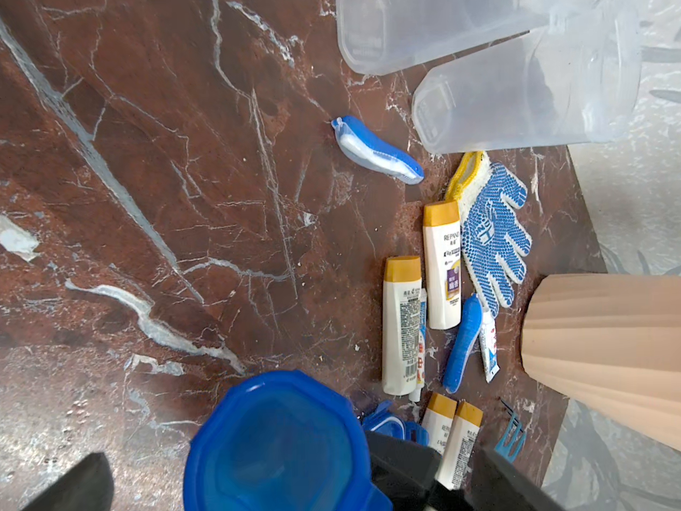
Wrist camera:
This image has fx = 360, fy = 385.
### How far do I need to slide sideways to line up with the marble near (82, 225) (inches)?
4.3 in left

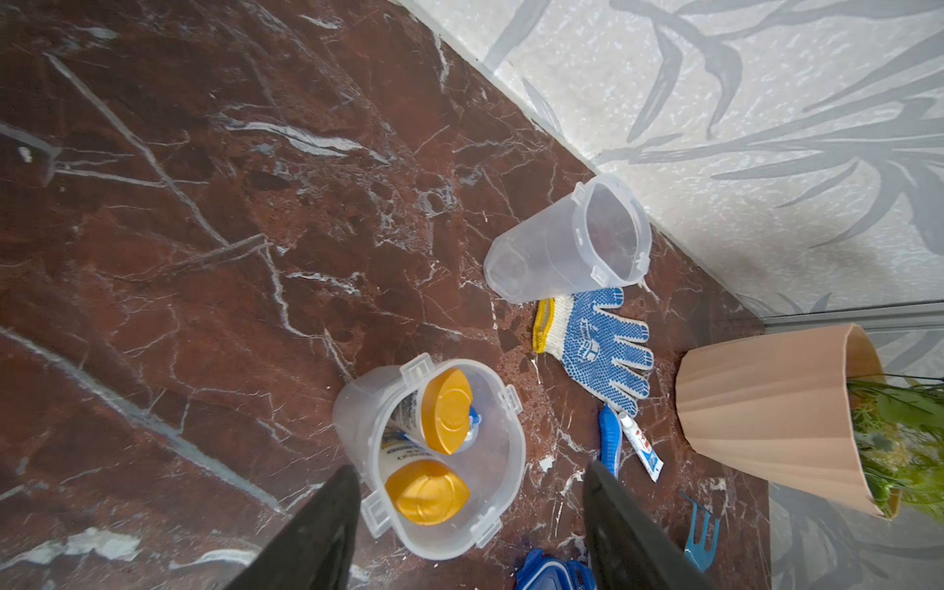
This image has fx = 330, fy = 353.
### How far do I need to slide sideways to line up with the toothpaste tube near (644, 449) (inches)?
8.8 in right

